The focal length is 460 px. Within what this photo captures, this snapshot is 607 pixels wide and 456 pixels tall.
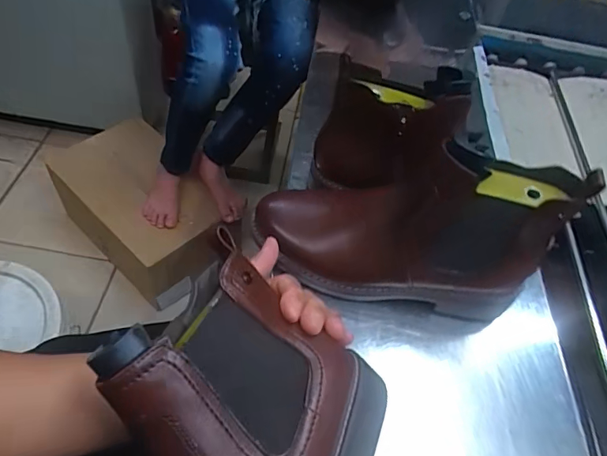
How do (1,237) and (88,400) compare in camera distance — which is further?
(1,237)

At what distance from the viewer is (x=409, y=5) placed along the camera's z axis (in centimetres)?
92.7

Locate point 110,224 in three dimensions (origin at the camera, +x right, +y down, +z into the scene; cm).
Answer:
(-49.5, -1.0, 118.5)

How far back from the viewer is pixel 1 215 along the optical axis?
131.2cm

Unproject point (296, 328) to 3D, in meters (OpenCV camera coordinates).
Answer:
(-0.005, 0.073, 0.338)

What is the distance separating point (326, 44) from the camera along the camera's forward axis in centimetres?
102.7

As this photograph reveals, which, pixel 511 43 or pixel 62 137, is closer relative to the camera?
pixel 511 43

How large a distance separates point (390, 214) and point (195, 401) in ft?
0.810

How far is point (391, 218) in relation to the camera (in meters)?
0.435

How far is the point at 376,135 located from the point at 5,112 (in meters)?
1.469

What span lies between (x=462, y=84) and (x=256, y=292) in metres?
0.261

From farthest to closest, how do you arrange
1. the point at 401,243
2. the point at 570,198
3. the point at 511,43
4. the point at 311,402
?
the point at 511,43
the point at 401,243
the point at 570,198
the point at 311,402

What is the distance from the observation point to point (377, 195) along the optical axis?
450 millimetres

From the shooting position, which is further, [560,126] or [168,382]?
[560,126]

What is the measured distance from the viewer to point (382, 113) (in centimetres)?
46.8

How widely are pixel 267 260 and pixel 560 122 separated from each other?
2.169 ft

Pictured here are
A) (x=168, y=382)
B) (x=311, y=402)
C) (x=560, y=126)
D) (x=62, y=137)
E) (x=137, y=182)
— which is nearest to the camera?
(x=168, y=382)

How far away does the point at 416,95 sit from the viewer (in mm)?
461

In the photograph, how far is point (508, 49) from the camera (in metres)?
0.904

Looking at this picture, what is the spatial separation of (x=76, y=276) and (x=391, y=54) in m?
1.027

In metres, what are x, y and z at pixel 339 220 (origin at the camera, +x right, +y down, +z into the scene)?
(0.037, -0.008, 0.470)

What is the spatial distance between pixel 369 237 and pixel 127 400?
10.52 inches

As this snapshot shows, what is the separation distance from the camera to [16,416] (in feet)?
0.984
